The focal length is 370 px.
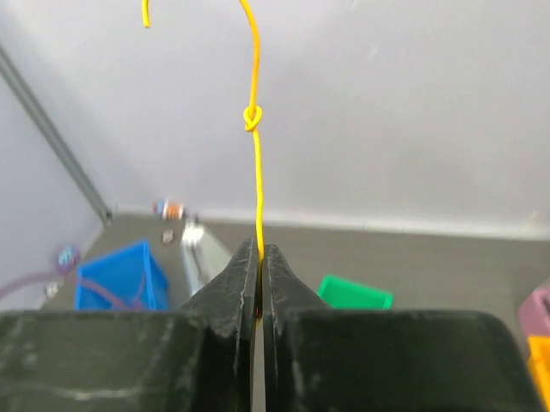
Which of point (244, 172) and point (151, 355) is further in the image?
point (244, 172)

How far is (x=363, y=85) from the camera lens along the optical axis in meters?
0.639

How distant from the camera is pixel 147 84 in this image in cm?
75.5

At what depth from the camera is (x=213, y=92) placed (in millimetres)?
726

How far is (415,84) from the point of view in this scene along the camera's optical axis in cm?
61.5

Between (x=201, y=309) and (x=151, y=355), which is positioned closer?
(x=151, y=355)

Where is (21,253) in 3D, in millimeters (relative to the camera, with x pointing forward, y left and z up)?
(855, 597, -112)

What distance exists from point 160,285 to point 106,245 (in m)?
0.299

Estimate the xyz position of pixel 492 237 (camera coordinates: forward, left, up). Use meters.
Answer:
(0.747, -0.435, -0.063)

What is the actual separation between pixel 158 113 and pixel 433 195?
0.599 meters

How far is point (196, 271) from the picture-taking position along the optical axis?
25.86 inches

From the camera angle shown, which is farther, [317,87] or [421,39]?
[317,87]

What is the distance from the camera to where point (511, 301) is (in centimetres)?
63.9

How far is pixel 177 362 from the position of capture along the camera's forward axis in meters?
0.032

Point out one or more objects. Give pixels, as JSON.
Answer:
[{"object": "small knot", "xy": [251, 117]}]

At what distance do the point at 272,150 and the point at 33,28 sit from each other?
54.5 cm

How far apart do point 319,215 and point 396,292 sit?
0.255m

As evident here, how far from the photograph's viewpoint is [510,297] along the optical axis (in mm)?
645
